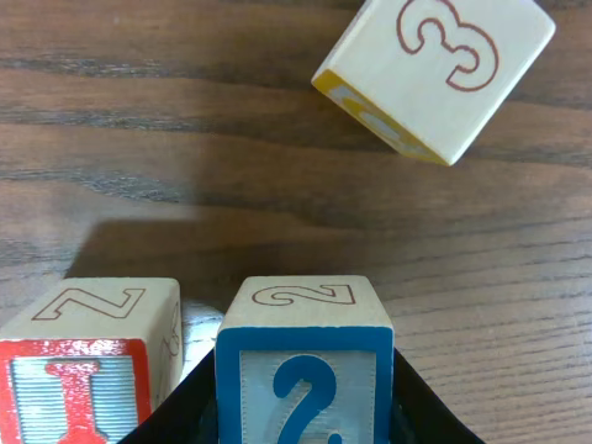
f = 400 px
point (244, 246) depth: 104 mm
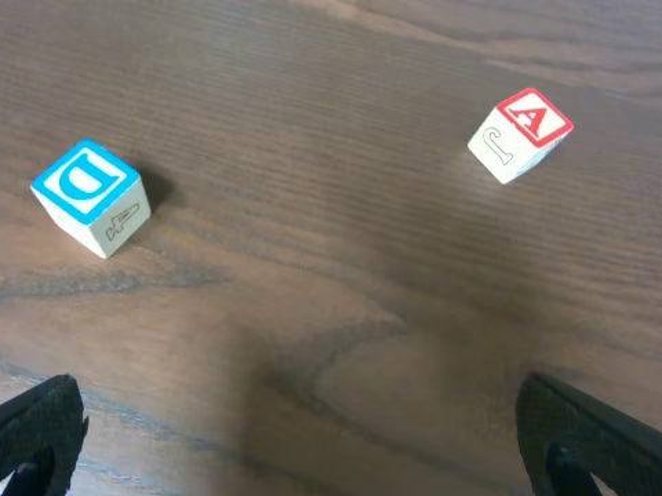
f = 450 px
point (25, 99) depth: 204 mm
